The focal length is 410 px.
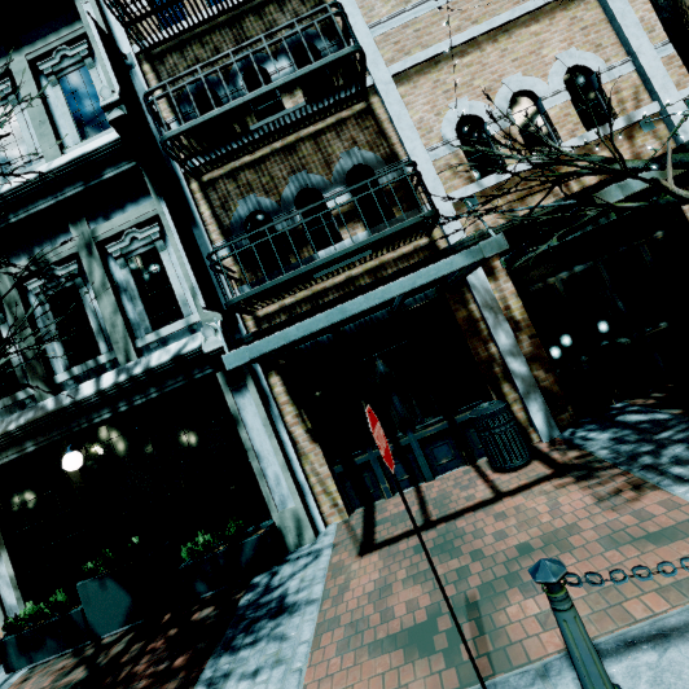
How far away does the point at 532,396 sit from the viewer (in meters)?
6.66

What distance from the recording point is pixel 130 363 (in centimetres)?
689

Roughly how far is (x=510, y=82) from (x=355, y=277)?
13.9 feet

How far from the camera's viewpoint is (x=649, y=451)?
5.01 m

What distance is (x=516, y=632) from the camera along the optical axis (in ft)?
10.9

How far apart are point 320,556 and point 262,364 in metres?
3.04

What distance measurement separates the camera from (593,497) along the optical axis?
15.1 ft

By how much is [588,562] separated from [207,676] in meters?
3.83

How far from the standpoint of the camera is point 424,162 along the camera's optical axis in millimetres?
6784

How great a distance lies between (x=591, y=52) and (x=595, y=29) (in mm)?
418

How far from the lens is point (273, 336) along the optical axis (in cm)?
411

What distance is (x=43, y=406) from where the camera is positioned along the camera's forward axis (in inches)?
273

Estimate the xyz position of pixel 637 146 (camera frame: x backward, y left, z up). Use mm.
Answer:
(-6691, -4823, 3268)

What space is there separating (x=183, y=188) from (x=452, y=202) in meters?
4.67

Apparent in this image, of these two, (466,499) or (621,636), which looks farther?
(466,499)

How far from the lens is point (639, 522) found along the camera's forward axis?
155 inches

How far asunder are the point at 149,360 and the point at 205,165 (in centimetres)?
358

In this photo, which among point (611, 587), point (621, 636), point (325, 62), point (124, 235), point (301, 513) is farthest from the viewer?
point (124, 235)

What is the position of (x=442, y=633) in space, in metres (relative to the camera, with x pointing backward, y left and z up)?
(-3.63, -0.81, -2.39)

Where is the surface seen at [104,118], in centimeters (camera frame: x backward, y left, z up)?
(-726, 441, 416)

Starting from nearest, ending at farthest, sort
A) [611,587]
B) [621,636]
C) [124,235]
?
[621,636] < [611,587] < [124,235]

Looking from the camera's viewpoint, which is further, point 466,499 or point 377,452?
point 377,452

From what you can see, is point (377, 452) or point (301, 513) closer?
point (301, 513)
